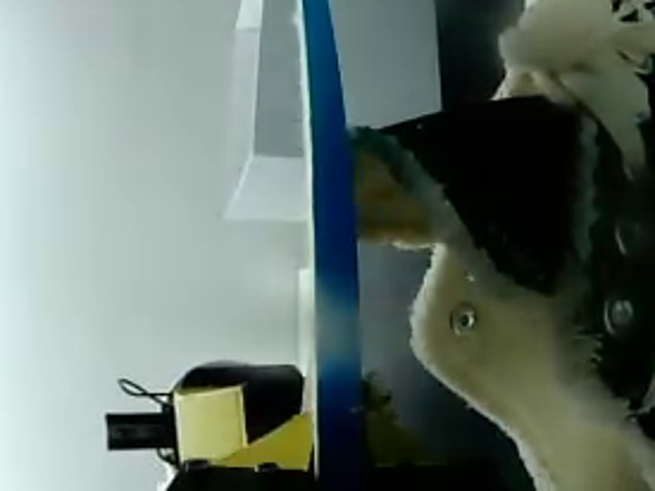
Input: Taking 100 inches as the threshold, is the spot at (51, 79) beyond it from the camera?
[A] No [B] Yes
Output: A
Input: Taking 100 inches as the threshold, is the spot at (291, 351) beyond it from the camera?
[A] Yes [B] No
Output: B
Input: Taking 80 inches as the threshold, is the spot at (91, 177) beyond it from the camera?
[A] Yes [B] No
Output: B
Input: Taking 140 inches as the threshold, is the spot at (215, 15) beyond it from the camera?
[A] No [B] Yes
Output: A
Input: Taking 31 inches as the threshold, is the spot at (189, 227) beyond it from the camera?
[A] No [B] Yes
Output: B
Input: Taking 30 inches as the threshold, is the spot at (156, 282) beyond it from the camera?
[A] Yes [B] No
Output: A
